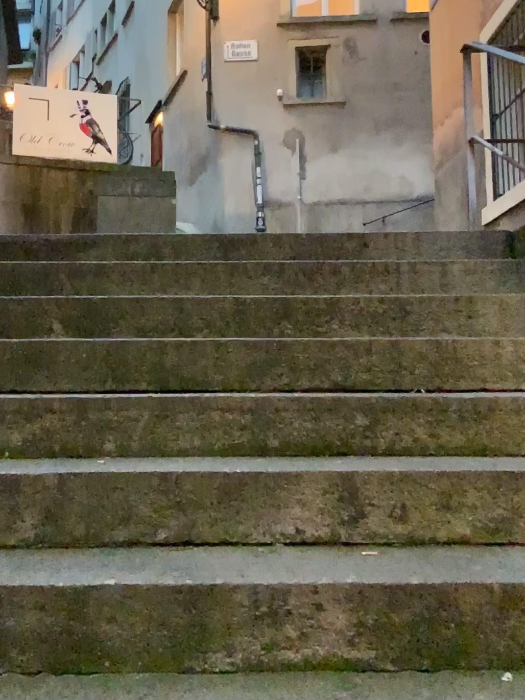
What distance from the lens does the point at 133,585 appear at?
1.53 m

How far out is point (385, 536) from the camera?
1852mm

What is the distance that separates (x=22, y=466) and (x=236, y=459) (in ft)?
1.66

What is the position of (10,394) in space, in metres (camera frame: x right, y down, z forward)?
(-0.73, 0.13, 2.32)

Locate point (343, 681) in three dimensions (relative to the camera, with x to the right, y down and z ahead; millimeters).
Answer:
(139, 570, 1456)

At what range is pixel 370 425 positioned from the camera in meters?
2.17

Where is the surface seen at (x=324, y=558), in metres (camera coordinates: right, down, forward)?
(0.12, 0.42, 1.69)

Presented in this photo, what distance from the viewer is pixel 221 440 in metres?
2.10

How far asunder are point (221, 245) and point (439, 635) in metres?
2.36

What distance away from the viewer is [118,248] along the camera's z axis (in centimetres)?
353

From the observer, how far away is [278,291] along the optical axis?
3.08m

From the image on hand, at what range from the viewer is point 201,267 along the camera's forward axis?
10.9 feet

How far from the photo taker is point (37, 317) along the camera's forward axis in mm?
2814

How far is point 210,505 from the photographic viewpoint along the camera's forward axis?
1.85 meters

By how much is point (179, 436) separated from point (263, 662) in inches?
28.6

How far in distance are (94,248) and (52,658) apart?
2.28 m

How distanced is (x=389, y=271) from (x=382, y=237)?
0.25 metres

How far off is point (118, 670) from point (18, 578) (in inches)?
9.8
